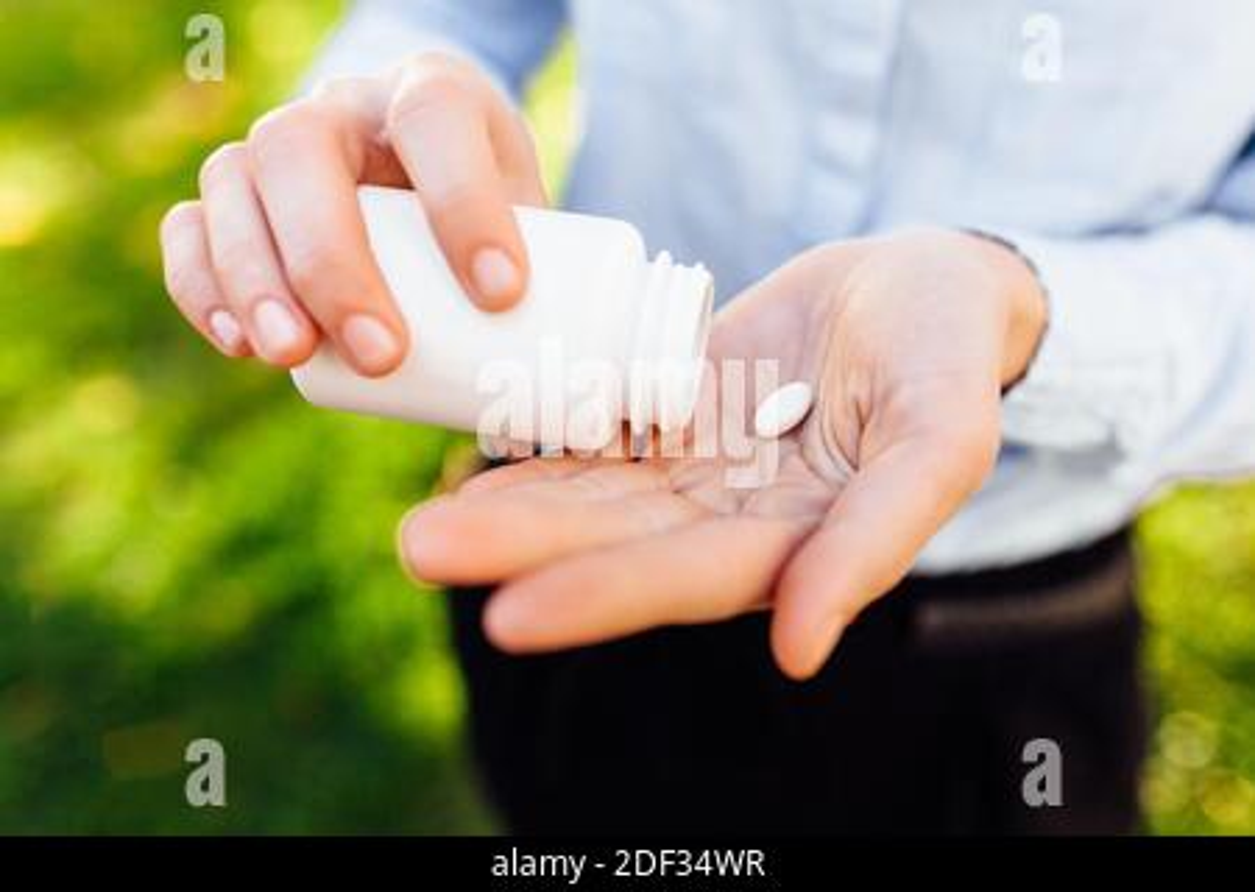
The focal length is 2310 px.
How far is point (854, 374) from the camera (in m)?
0.536
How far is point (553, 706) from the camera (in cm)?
71.8
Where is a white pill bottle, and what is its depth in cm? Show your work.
Position in the image: (539, 344)
Edge pixels: (299, 366), (701, 338)
Apparent size = sqrt((701 - 299)^2 + (366 - 338)^2) = 403 px
True size: about 9.5 cm
Distance from the camera = focal length * true size / apparent size = 2310 * 9.5 / 403 = 54.5 cm
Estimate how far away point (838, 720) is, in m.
0.686
